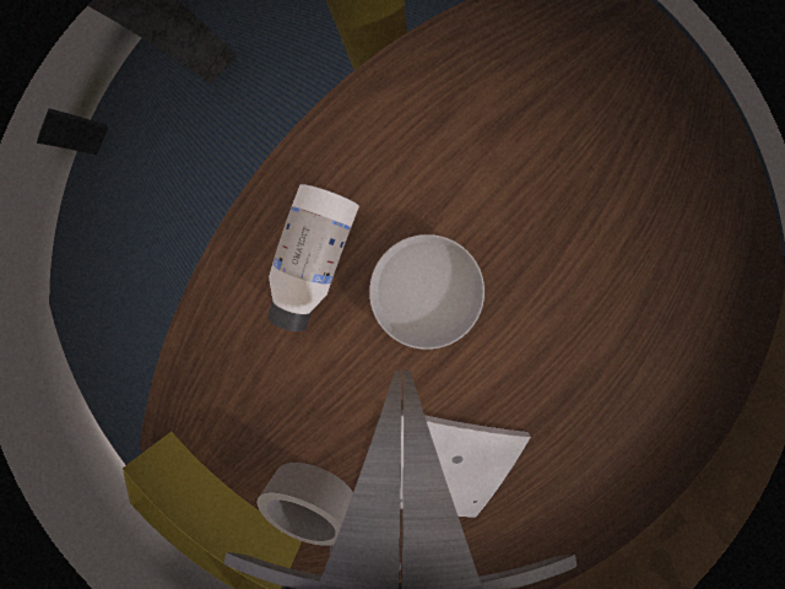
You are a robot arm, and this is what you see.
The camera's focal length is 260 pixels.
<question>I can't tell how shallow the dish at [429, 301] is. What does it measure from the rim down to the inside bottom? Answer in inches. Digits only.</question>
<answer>0.5</answer>
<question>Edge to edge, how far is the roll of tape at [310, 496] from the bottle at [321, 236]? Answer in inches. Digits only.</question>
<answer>6.2</answer>
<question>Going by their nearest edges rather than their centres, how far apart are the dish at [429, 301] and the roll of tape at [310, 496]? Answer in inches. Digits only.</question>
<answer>6.6</answer>
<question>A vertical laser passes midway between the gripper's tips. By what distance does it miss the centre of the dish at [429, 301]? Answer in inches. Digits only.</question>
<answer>1.6</answer>
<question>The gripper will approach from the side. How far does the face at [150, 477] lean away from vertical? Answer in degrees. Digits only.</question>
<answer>0</answer>
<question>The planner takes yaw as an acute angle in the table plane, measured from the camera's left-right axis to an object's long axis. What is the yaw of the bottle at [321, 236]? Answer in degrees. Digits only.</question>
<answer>69</answer>
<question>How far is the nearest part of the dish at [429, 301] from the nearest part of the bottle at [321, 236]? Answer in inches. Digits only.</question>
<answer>1.0</answer>
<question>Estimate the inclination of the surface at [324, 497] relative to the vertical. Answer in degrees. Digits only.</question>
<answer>0</answer>
